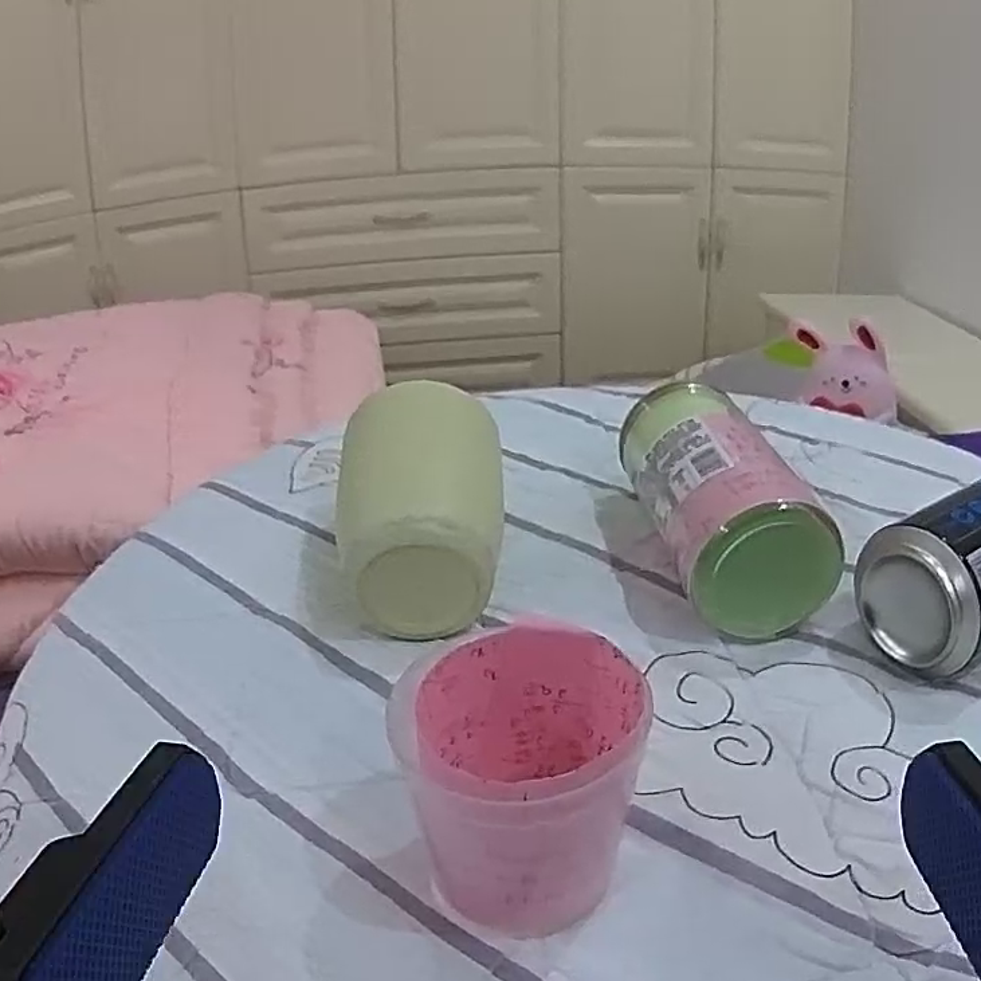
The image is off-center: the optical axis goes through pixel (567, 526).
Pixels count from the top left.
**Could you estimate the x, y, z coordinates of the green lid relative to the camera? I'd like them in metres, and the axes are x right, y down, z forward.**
0.083, 0.024, 0.317

